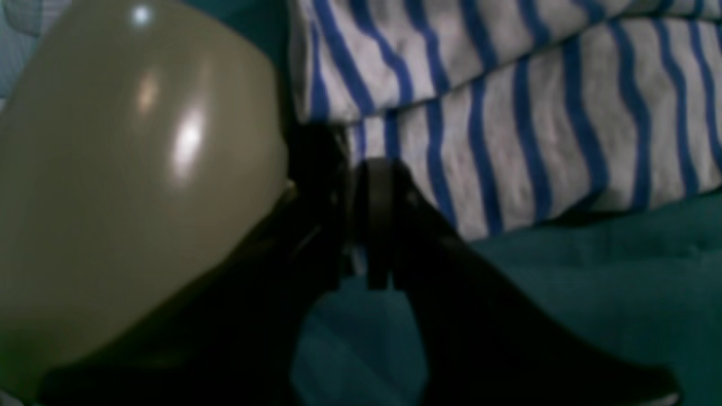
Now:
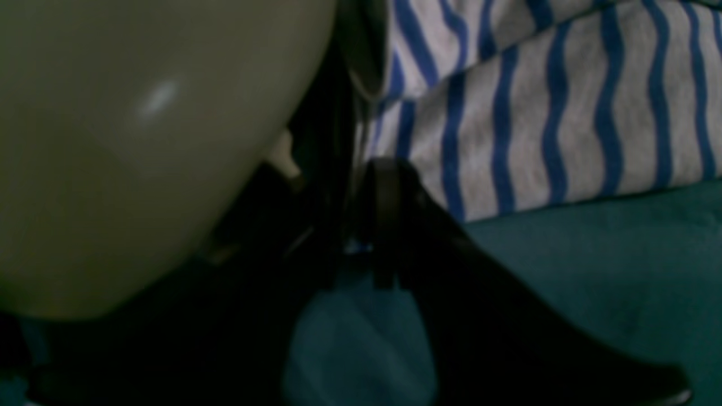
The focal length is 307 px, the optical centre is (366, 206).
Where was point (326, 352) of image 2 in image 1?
[329, 392]
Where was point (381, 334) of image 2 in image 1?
[375, 373]
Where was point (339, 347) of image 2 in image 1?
[340, 387]
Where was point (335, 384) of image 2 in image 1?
out of view
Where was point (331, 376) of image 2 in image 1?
out of view
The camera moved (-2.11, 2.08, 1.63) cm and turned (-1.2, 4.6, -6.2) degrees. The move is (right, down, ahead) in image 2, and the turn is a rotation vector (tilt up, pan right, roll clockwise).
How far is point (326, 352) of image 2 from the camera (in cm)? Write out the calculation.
Same point in image 1: (329, 392)
Lens distortion: small
Corrected for the turn = (329, 392) rotated by (1.2, -4.6, 6.2) degrees = (285, 380)
Parallax in x = 285 - 326 = -41 px
Pixels from centre = 285 - 366 = -81 px
Depth = (focal length * move right - pixels from centre * move ahead) / parallax = (307 * (-2.11) - (-81) * 1.63) / (-41) = (-647.77 - (-132.03)) / (-41) = -515.74 / (-41) = 12.6 cm
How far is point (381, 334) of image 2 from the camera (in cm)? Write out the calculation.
Same point in image 1: (375, 373)
Lens distortion: small
Corrected for the turn = (375, 373) rotated by (1.2, -4.6, 6.2) degrees = (333, 364)
Parallax in x = 333 - 381 = -48 px
Pixels from centre = 333 - 366 = -33 px
Depth = (focal length * move right - pixels from centre * move ahead) / parallax = (307 * (-2.11) - (-33) * 1.63) / (-48) = (-647.77 - (-53.79)) / (-48) = -593.98 / (-48) = 12.4 cm
